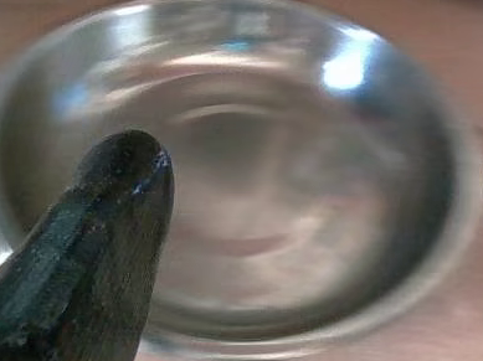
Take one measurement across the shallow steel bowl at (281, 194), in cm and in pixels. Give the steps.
Real size ≈ 16.2 cm
Edge pixels: (0, 73), (450, 268)
Size in pixels = √((450 - 0)² + (268 - 73)²) = 490 px
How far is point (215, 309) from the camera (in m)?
0.158
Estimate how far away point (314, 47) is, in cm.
22.2
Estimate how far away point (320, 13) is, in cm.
21.9
